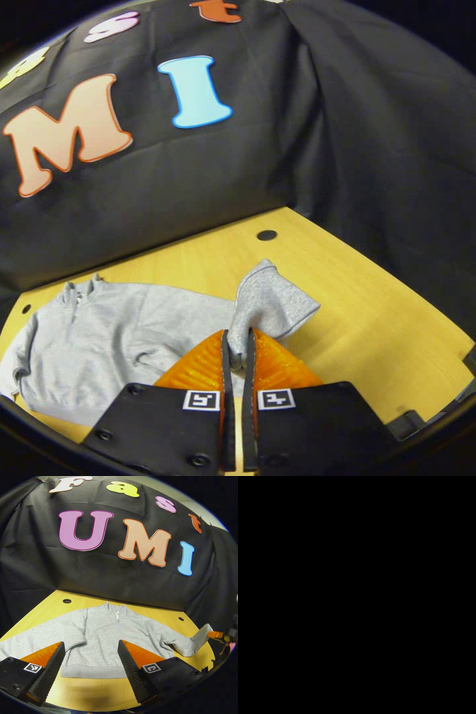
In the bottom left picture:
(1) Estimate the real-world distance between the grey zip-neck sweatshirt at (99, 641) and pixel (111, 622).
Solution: roughly 0.148 metres
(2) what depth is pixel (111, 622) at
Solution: roughly 0.494 metres
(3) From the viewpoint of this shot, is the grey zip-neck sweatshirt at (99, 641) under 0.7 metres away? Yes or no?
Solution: yes
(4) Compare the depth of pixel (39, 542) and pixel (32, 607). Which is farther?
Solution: pixel (32, 607)
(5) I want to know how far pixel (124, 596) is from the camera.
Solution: roughly 0.699 metres
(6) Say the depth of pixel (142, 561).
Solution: roughly 0.600 metres
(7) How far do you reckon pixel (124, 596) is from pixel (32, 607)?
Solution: roughly 0.676 metres
